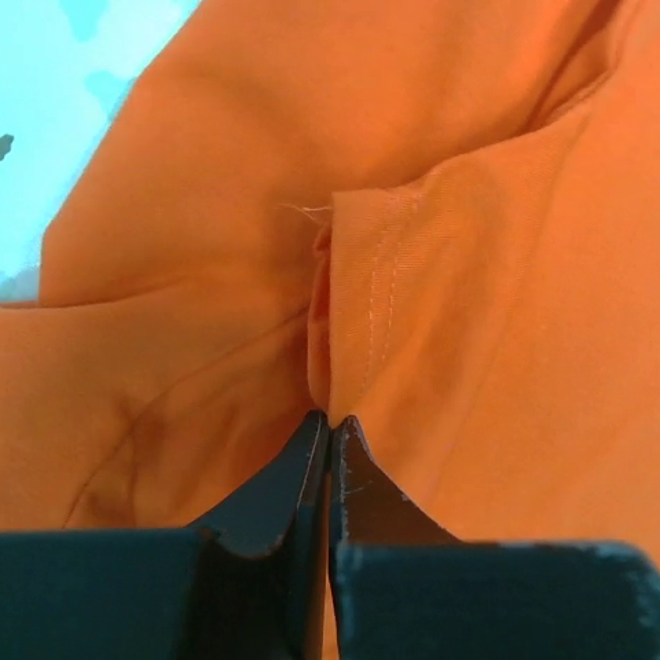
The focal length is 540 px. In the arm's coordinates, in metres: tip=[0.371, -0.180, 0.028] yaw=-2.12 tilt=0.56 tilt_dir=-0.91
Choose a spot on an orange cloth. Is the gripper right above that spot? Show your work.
Orange cloth: pixel (486, 227)
Going straight down, the gripper lands at: (325, 403)
Gap right in the image: about 0.047 m
Gap up in the image: about 0.051 m
Image right, in the arm's axes = (cos(yaw), sin(yaw)) = (cos(-2.12), sin(-2.12)) = (-0.522, -0.853)
Image up, in the arm's axes = (-sin(yaw), cos(yaw)) = (0.853, -0.522)
Move = gap right * image right + gap up * image up = 0.047 * (-0.522, -0.853) + 0.051 * (0.853, -0.522) = (0.019, -0.067) m
New position = tip + move = (0.371, -0.180) + (0.019, -0.067) = (0.390, -0.247) m
Length of the move = sqrt(0.019^2 + (-0.067)^2) = 0.070 m
Lined up (within 0.02 m)? 0.070 >= 0.02, so no
